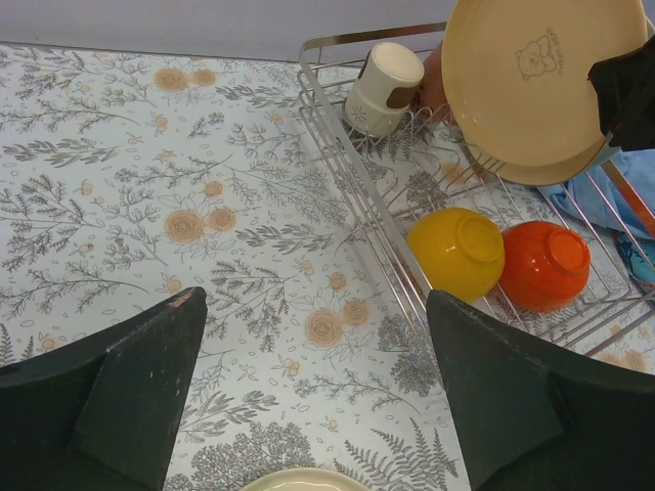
How much farther away does point x=651, y=275 sit than point x=521, y=94 (mm)? Reply in plain English.

Seen from the camera, point x=651, y=275 lies further off than point x=521, y=94 by about 122 mm.

Please tell me the depth of point x=631, y=179 as seen from the camera. (in mm) Reply in plain English.

The range from the camera to point x=631, y=179 is 532 mm.

How far away does point x=408, y=30 sit from the point where this was shot (mm)? Reply in plain English.

The photo places point x=408, y=30 at a depth of 476 mm.

